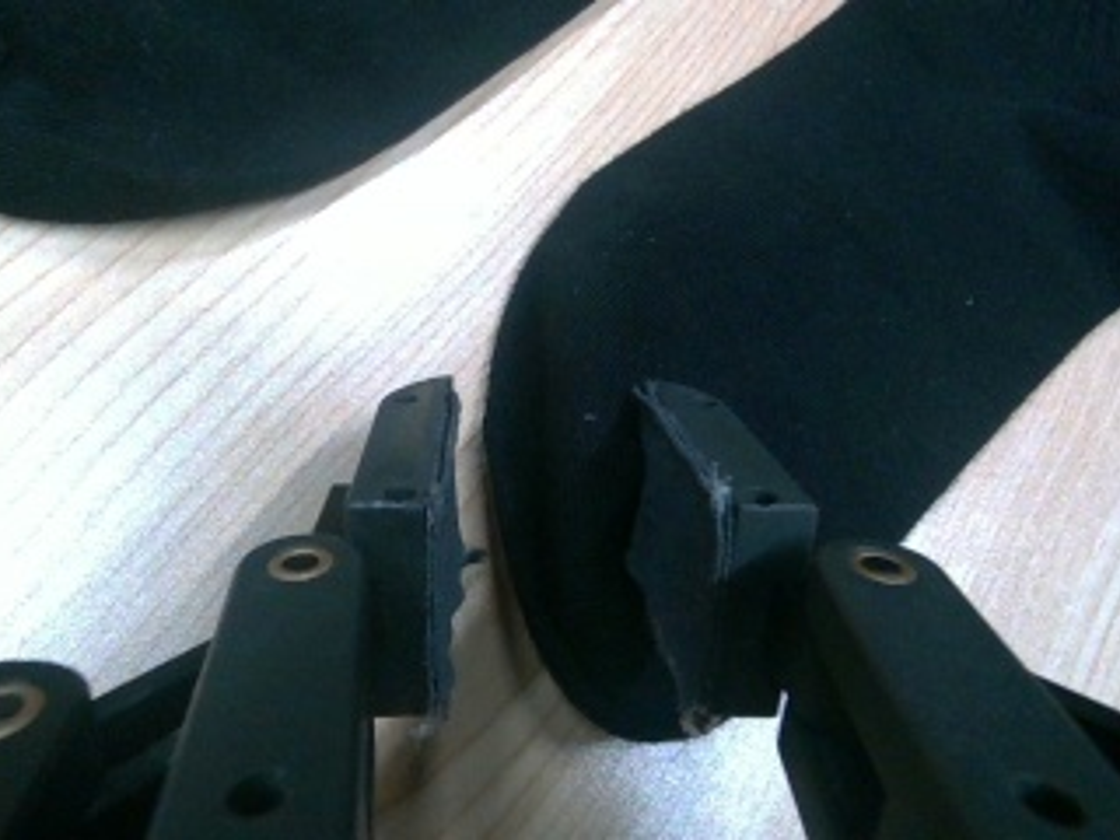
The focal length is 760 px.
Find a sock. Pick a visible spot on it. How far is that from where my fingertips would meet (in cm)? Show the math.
Where the fingertips would meet: at (540, 470), depth ≈ 11.4 cm
Sock: at (845, 257), depth ≈ 13.8 cm
Forward = object depth − fingertip depth = 13.8 − 11.4 = 2.4 cm
Right of the fingertips ≈ 5.8 cm
Down from the fingertips ≈ -3.7 cm
Straight-line distance = √(forward² + right² + down²) = √(2.4² + 5.8² + (-3.7)²) = 7.3 cm
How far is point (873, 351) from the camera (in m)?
0.132
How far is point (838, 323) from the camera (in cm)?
13.3
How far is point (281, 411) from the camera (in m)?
0.113
